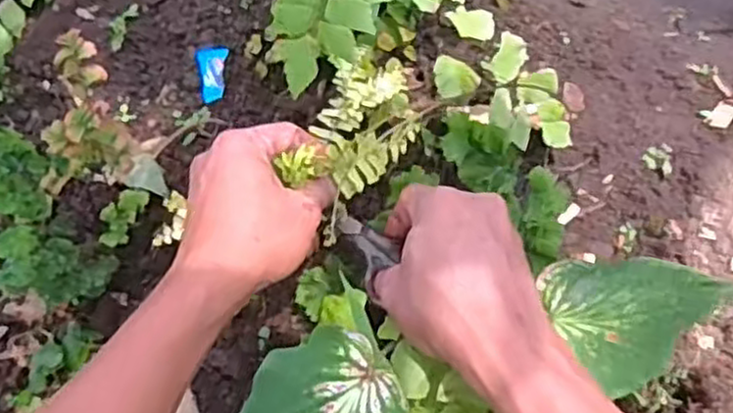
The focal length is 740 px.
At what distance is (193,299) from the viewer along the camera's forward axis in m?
0.379

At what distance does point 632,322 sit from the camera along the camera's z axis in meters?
0.404

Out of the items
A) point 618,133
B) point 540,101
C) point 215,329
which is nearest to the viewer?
point 215,329

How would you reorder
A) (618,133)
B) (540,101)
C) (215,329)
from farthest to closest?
(618,133), (540,101), (215,329)

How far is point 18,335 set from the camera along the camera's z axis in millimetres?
541

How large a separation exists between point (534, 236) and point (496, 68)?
5.46 inches

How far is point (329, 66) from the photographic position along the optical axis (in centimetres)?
54.3

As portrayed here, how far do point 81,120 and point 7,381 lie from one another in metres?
0.205

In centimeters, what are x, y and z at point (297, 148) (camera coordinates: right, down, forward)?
(-4.3, -3.7, 45.5)

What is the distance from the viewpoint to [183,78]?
58.7cm

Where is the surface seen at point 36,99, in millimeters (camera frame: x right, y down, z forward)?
(-277, -91, 611)

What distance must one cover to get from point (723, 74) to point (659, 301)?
31.9 cm

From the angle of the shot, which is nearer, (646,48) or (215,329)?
(215,329)

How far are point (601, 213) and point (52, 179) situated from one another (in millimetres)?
392

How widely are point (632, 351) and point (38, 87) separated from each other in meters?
0.499

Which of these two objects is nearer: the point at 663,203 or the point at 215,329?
the point at 215,329

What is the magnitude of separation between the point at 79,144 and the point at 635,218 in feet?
1.338

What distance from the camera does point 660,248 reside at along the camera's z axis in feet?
1.867

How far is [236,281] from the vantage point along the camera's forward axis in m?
0.394

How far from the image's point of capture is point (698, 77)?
0.626 m

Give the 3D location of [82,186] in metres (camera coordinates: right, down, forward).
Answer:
(-0.223, -0.017, 0.577)

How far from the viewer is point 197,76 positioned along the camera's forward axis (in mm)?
583
